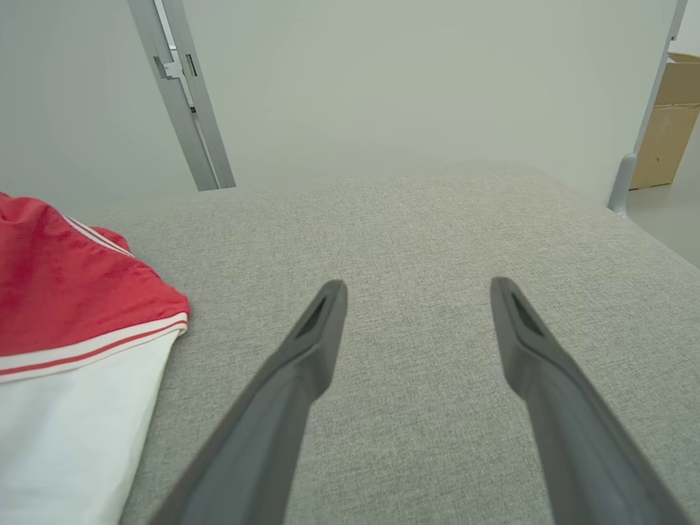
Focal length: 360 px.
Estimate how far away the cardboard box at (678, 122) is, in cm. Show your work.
Physical span ≈ 48.3 cm
Edges: (659, 185), (698, 57)
Apparent span = √((698 − 659)² + (185 − 57)²) = 134 px
Depth = focal length × physical span / apparent span = 360 × 48.3 / 134 = 129.8 cm
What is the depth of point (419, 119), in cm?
77.1
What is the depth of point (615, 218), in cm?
38.8
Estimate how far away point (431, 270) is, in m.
0.297
